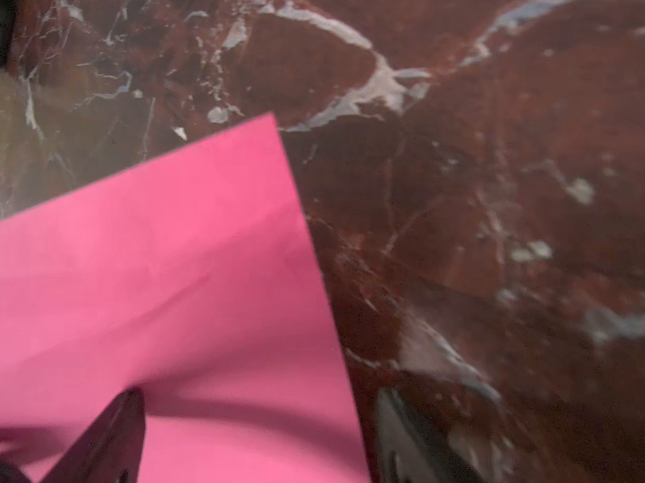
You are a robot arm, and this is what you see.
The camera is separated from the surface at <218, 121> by 145 mm.
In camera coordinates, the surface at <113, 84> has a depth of 195 mm.
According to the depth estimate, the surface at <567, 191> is 88 mm from the camera.
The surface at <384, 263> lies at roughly 108 mm from the camera.
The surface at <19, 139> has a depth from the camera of 298 mm.
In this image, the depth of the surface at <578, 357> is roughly 88 mm.
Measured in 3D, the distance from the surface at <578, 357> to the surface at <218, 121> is 133 mm.
